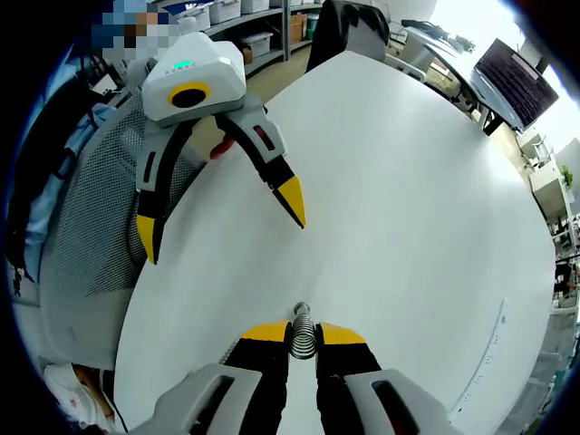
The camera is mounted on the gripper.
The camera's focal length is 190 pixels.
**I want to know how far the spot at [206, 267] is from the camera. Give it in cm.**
20.2 centimeters.

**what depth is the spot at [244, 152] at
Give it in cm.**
24.0 centimeters.

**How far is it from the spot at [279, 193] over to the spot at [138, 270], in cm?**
26.6 centimeters.

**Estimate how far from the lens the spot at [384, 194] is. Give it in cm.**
22.9 centimeters.

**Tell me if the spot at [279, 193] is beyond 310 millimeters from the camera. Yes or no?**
No.

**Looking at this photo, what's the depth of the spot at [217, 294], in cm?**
19.5 centimeters.

